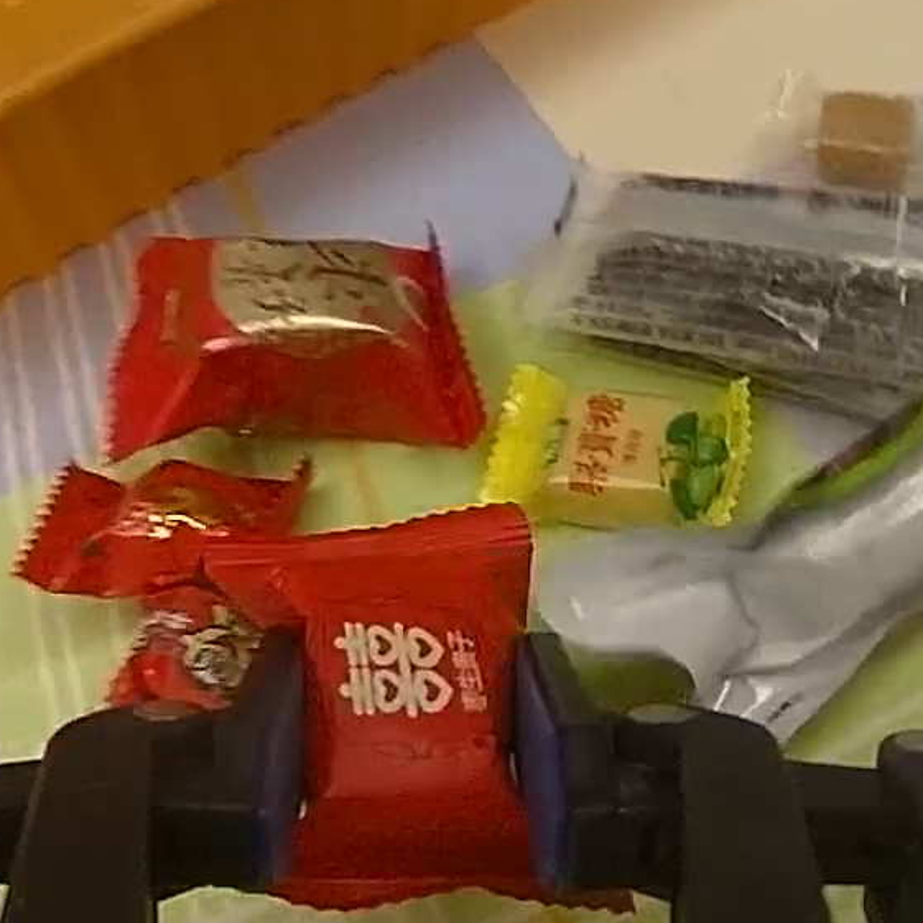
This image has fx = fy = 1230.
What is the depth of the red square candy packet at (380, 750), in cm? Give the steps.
True span ≈ 4.4 cm
Opposite edges: (367, 531), (390, 902)
Span in the image = √((390 − 367)² + (902 − 531)²) = 372 px
Distance from the camera = focal length × true span / span in the image = 1230 × 4.4 / 372 = 14.5 cm
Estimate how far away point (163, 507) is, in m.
0.201
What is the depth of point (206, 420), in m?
0.210
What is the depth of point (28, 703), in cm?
20.3
